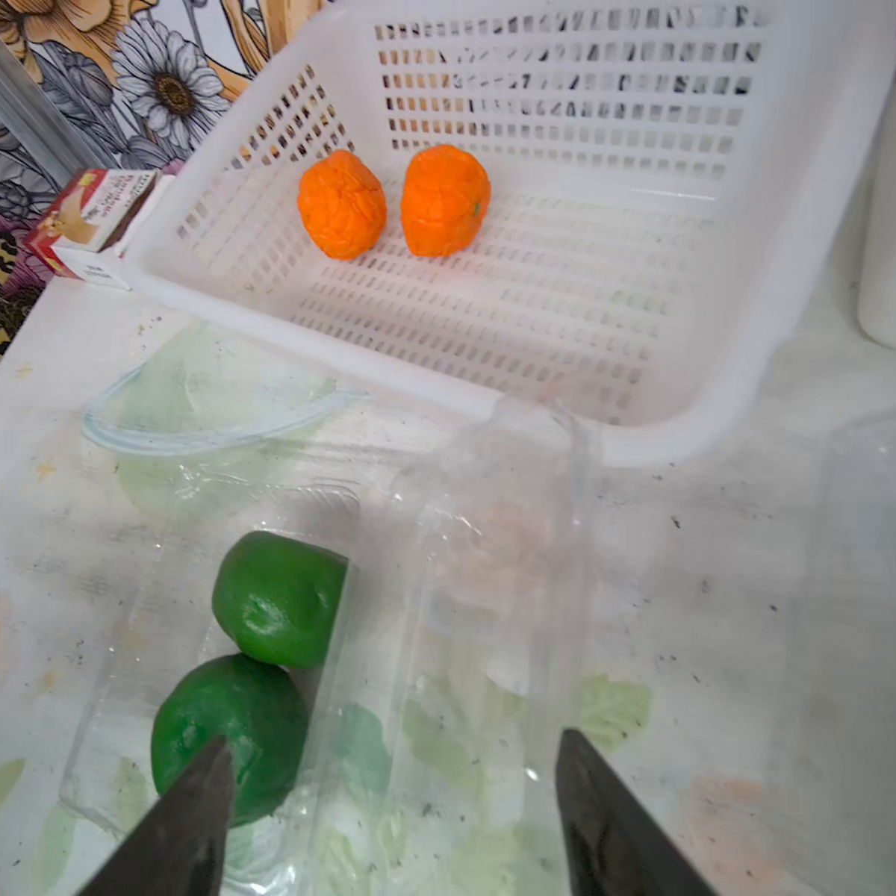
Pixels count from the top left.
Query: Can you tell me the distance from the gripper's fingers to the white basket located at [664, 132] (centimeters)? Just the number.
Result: 36.8
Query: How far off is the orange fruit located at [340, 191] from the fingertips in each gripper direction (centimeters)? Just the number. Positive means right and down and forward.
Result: -3.8, -9.1, +33.3
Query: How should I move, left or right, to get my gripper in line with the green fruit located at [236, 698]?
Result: left
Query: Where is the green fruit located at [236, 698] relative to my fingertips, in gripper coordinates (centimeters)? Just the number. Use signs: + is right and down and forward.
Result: -7.1, +10.1, +9.6
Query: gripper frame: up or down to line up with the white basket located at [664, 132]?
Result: up
